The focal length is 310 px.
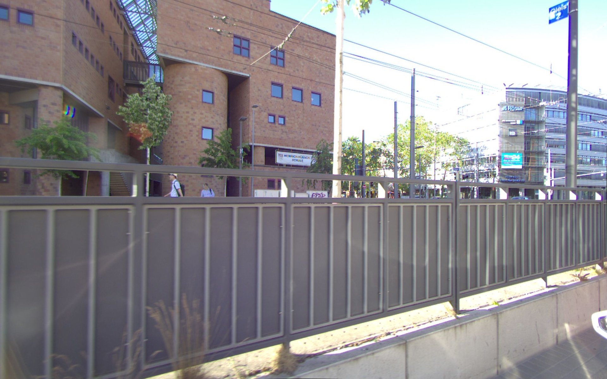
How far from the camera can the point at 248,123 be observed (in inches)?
1235

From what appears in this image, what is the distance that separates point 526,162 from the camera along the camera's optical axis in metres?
68.6

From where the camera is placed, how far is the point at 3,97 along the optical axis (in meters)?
22.1

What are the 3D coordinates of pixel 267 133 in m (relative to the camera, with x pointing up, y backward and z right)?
(5.89, -32.53, -3.95)

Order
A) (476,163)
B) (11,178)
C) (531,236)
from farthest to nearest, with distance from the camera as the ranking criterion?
1. (476,163)
2. (11,178)
3. (531,236)

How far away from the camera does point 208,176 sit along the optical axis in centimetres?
2902

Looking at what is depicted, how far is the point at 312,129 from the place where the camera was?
1403 inches

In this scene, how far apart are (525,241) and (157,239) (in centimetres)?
885

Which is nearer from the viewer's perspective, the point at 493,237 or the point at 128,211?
the point at 493,237

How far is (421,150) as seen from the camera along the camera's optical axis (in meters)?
67.9

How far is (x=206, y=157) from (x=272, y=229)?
14688mm

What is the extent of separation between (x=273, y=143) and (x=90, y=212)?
22.4m

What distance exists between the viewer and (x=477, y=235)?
8.32ft

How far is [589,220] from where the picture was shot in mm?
3666

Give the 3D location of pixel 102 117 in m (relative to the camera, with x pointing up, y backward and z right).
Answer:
(6.64, -29.11, -19.02)

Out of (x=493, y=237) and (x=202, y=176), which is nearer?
(x=493, y=237)

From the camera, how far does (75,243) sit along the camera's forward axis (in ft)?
26.9

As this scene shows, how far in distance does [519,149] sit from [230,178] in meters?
64.9

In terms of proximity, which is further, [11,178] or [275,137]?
[275,137]

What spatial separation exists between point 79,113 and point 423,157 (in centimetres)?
6266

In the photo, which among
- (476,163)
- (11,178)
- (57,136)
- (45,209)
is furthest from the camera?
(476,163)

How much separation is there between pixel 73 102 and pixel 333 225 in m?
24.5

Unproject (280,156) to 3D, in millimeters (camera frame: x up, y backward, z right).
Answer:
(3613, -33517, -2702)
